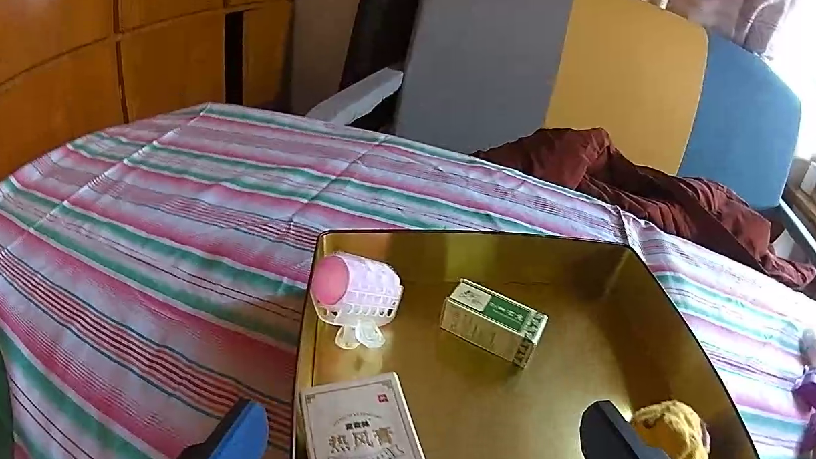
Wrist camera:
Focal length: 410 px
(1) Which way, left or right, should the gold tray located at column 566, row 279 be dragged across the image to reach the pink hair roller?
Solution: left
(2) In terms of the image's left and right, which way does the small green box located at column 492, row 323 go to reach the pink hair roller?
Solution: left
(3) Assuming the camera doesn't move, which way should the maroon garment located at column 659, row 192 be pushed sideways so it sits in the horizontal centre of the image?
Solution: left
(4) To end up at the small green box located at column 492, row 323, should the yellow sock be nudged left or right?
Solution: left
(5) Considering only the image's vertical axis, to reach the yellow sock, which way does the gold tray located at column 566, row 279 need to move?
Solution: down
(6) to bring the pink hair roller to the maroon garment located at column 659, row 192, closer to camera or farther from camera?
Solution: farther
